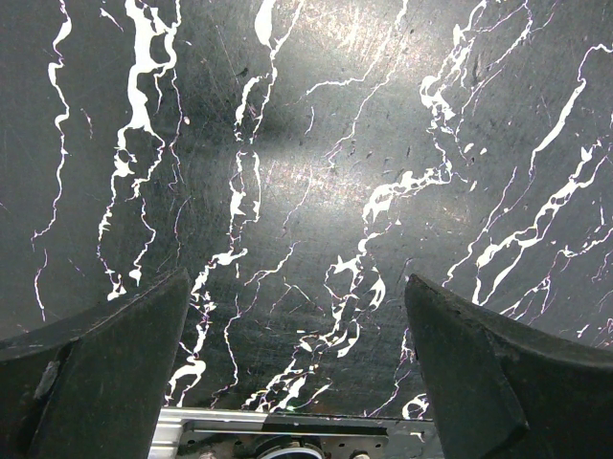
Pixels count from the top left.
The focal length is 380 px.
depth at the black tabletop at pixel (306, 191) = 23.2 cm
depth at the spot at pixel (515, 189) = 26.2 cm
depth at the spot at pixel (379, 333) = 30.1 cm
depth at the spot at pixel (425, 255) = 27.4 cm
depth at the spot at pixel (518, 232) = 28.1 cm
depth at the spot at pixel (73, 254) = 22.2 cm
